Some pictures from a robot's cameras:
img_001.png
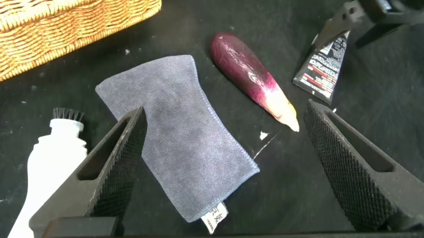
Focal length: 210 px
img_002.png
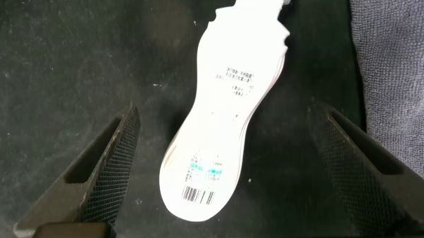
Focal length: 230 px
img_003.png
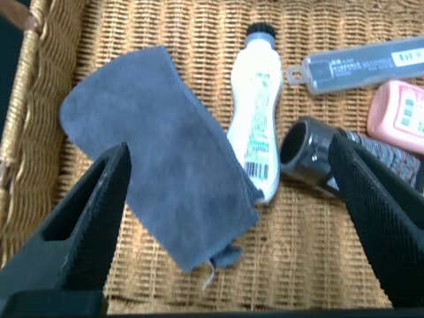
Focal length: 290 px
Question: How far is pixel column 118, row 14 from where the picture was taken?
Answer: Roughly 267 mm.

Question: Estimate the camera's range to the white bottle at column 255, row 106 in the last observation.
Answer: Looks like 221 mm.

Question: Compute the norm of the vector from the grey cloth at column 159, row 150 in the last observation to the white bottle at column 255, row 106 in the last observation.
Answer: Approximately 81 mm.

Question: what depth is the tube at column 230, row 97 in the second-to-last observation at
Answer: Its depth is about 113 mm.

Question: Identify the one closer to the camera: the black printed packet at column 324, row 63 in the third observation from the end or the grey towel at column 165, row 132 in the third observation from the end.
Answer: Going with the grey towel.

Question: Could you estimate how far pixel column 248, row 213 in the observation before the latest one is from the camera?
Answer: Roughly 180 mm.

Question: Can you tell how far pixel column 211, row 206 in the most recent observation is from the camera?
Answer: Estimated at 207 mm.

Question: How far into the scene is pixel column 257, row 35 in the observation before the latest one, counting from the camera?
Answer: That's 103 mm.

